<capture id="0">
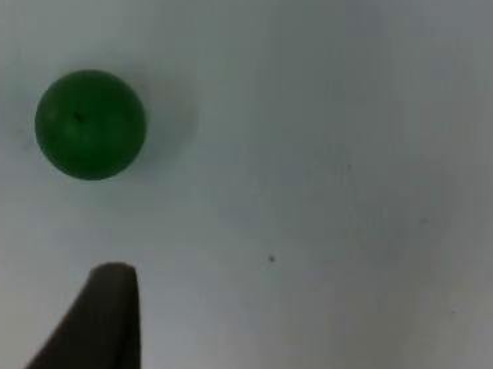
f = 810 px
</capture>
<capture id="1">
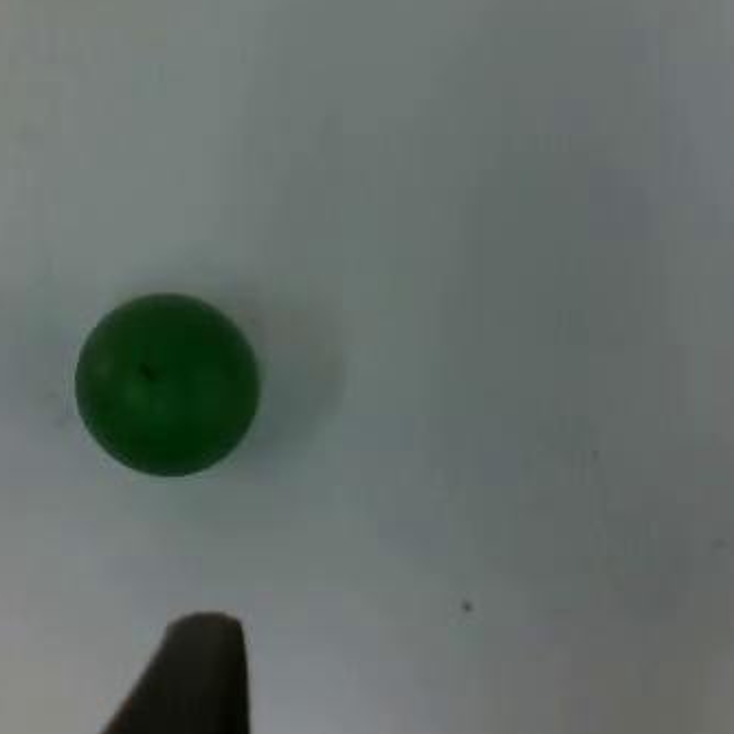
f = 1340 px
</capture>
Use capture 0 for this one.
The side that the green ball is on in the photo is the left.
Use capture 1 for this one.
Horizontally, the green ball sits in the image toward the left.
